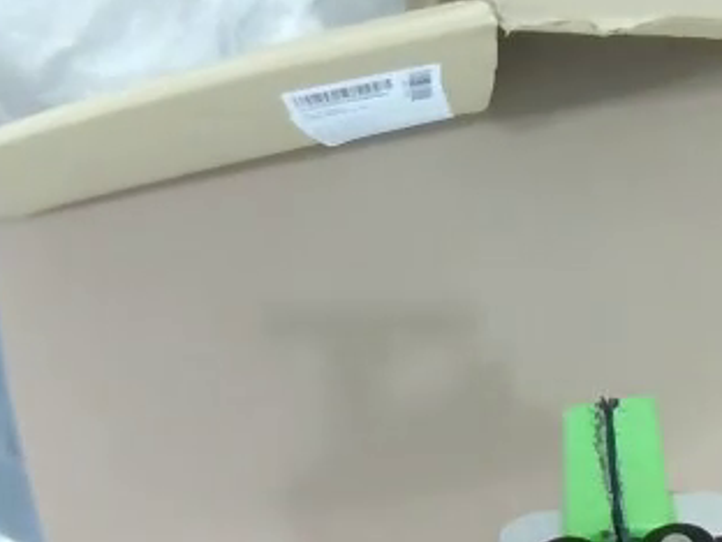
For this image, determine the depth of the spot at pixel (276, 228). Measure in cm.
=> 34.6 centimeters
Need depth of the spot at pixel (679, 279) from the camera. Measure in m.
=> 0.328 meters
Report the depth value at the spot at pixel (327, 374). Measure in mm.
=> 342 millimeters
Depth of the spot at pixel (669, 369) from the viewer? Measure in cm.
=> 32.7 centimeters
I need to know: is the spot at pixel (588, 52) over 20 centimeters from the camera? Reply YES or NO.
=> YES
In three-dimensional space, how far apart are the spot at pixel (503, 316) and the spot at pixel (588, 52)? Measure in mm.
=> 117 millimeters
